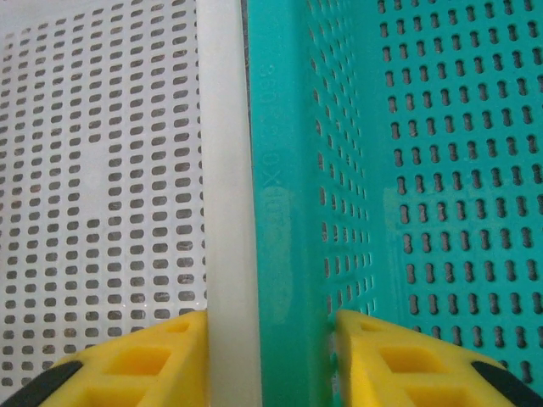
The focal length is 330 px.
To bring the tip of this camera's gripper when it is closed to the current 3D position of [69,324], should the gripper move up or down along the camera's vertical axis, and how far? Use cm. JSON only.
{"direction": "down", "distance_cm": 4.5}

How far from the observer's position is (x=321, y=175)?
0.311ft

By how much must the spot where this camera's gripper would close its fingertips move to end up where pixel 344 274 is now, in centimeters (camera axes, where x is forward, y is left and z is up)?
(1.4, -2.2, 1.1)

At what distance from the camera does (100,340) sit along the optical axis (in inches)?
8.15

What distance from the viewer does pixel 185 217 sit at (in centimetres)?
20.5

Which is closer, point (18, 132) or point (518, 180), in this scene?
point (518, 180)

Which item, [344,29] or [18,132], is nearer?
[344,29]

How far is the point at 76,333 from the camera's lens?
21.3 centimetres

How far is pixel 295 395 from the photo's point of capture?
7.3cm

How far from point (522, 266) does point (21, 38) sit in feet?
1.207

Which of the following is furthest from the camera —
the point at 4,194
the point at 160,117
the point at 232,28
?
the point at 4,194

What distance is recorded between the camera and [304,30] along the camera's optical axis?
0.311ft

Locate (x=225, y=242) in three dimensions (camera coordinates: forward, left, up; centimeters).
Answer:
(8.3, 1.2, -1.0)

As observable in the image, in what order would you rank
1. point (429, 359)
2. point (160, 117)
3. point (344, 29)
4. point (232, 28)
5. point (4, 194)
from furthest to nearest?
1. point (4, 194)
2. point (160, 117)
3. point (344, 29)
4. point (232, 28)
5. point (429, 359)

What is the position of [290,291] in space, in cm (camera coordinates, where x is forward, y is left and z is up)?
(7.7, -0.4, -2.1)

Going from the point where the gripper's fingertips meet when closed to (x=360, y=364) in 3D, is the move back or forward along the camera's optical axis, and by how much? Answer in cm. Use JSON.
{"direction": "back", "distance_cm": 2.6}

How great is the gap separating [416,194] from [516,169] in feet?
0.167

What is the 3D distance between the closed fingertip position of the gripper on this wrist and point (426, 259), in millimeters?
110

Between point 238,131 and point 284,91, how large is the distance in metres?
0.016

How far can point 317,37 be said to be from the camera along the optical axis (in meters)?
0.111

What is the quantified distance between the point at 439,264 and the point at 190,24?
0.214 metres

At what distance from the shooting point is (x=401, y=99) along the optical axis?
18.3 cm

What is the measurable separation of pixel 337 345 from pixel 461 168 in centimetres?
12.9

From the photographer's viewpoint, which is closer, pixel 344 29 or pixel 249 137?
pixel 249 137

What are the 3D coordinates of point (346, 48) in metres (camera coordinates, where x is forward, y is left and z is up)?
(0.156, -0.034, 0.072)

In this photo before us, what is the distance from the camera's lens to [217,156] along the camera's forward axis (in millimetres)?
87

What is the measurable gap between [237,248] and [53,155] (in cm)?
21.7
